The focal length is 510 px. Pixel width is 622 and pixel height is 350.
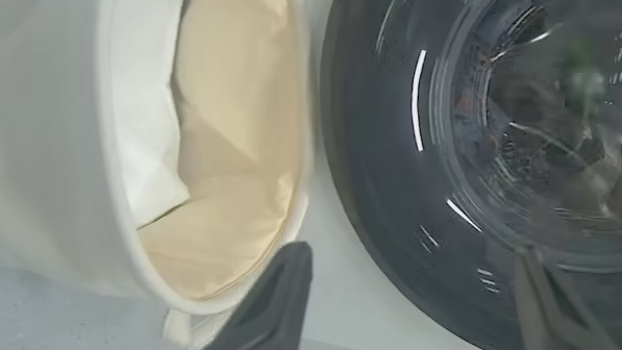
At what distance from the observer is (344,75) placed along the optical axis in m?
0.47

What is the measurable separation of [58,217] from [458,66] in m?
0.34

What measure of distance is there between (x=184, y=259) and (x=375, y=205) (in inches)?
6.85

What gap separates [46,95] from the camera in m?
0.31

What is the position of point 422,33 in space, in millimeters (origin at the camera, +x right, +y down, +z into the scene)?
(101, -129, 466)

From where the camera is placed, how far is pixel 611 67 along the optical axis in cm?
42.0

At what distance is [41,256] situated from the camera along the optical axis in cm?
38.8

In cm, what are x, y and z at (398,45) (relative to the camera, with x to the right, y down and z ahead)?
(7.9, -11.8, 46.8)

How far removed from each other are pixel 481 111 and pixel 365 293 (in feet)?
0.79

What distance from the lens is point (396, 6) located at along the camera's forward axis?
17.83 inches

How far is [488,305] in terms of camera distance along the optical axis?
463 mm

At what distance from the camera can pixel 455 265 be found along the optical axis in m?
0.48

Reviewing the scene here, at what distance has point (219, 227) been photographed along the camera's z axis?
19.09 inches

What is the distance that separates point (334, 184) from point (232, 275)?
0.14 meters

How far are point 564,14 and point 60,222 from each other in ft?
1.38

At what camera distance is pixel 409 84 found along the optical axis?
0.48 m

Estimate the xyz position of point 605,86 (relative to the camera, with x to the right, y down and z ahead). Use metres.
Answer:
(0.264, -0.082, 0.425)

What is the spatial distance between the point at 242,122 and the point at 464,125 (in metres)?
0.22
